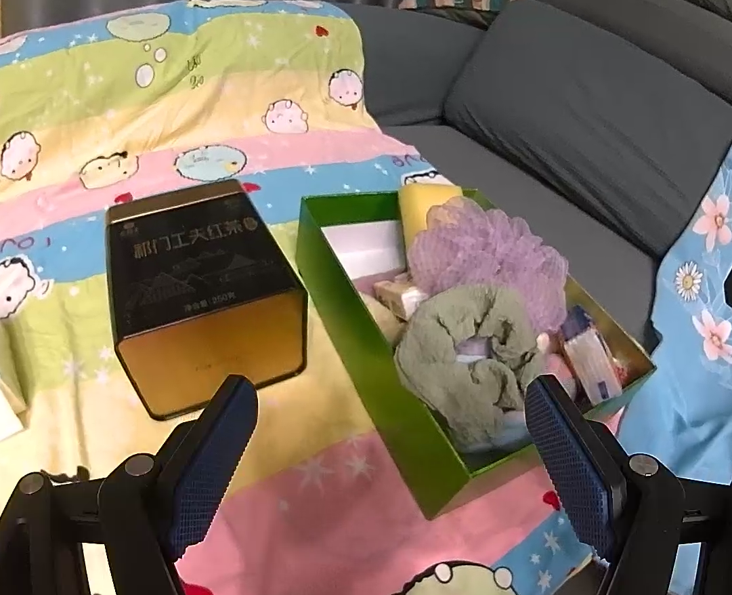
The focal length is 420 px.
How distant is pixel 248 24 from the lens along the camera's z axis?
54.7cm

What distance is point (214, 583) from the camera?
190 millimetres

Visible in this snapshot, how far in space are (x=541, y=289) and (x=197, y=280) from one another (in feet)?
0.745

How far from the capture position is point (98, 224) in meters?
0.396

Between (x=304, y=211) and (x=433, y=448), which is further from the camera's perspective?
(x=304, y=211)

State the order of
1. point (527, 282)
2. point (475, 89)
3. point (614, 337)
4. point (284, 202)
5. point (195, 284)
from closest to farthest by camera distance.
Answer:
point (195, 284) → point (527, 282) → point (614, 337) → point (284, 202) → point (475, 89)

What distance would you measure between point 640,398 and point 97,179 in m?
0.691

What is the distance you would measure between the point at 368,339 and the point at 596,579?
0.812 ft

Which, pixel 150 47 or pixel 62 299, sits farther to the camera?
pixel 150 47

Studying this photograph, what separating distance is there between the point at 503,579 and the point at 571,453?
0.642 feet

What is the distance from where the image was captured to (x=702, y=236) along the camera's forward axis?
1.631 ft

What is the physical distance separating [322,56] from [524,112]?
1.262 feet

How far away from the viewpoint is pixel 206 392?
26.9 cm

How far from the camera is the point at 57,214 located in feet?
1.294

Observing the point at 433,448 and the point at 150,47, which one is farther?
the point at 150,47

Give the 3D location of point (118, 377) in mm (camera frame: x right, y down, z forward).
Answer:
(-193, 64, 280)

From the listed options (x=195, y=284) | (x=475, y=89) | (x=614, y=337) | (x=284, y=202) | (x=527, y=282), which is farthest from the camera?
(x=475, y=89)

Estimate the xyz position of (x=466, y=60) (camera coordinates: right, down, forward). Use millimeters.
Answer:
(228, -544, 829)

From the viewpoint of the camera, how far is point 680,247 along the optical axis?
1.707 feet

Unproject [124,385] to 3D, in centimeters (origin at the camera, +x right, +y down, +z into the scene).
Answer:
(-18.5, 7.0, 27.7)

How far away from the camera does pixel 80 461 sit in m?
0.224

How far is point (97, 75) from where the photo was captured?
452 mm

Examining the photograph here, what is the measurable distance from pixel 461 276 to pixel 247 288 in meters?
0.134
